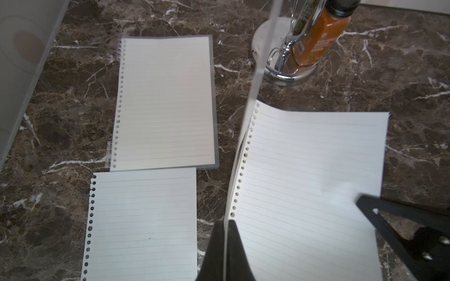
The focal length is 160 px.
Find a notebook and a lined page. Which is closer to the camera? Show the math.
Notebook: pixel (164, 134), depth ≈ 28.3 cm
Lined page: pixel (141, 241), depth ≈ 24.9 cm
Comparison: 24.9 < 28.3
Closer: lined page
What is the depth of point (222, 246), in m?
0.073
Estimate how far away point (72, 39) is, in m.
0.329
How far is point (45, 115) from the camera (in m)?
0.291
